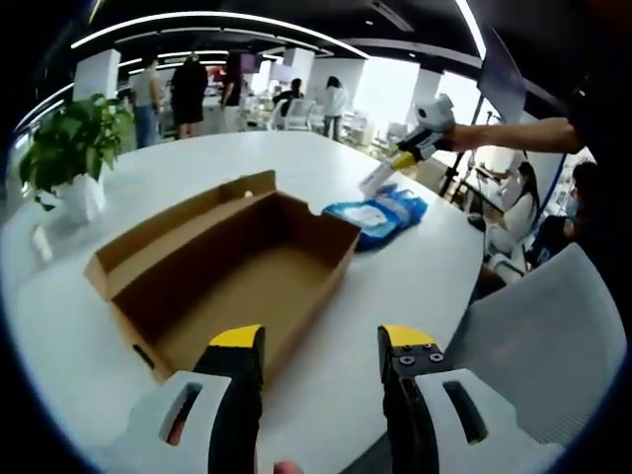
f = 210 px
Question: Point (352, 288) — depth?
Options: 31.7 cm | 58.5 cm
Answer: 31.7 cm

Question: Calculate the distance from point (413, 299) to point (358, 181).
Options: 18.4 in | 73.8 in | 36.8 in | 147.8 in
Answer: 18.4 in

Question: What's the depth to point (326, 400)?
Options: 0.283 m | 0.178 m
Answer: 0.178 m

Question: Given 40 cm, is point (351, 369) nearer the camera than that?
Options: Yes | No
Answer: Yes

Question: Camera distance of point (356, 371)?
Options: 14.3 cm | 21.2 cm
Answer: 21.2 cm

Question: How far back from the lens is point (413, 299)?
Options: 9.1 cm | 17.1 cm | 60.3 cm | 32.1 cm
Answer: 32.1 cm

